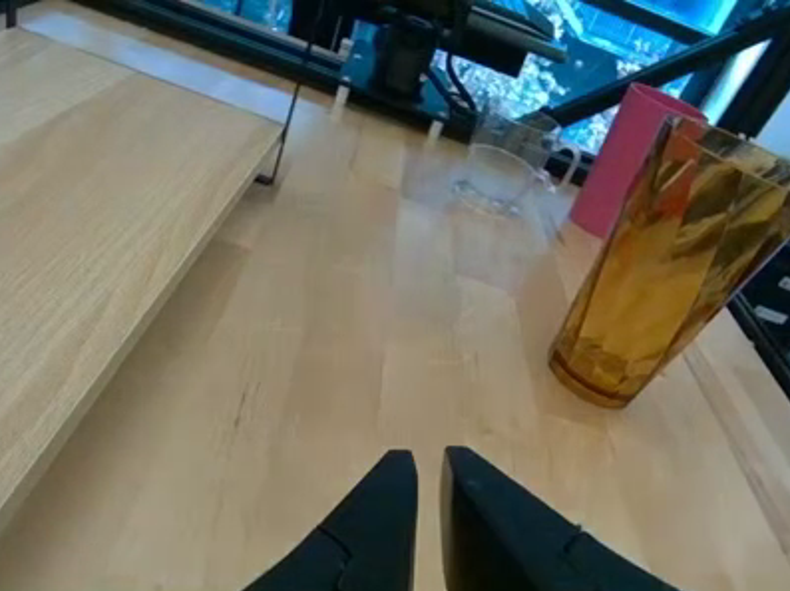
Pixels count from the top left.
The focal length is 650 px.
Query: you're the gripper. is the tumbler near (681, 261) less than 16 cm from your fingertips? Reply YES or NO.
Result: NO.
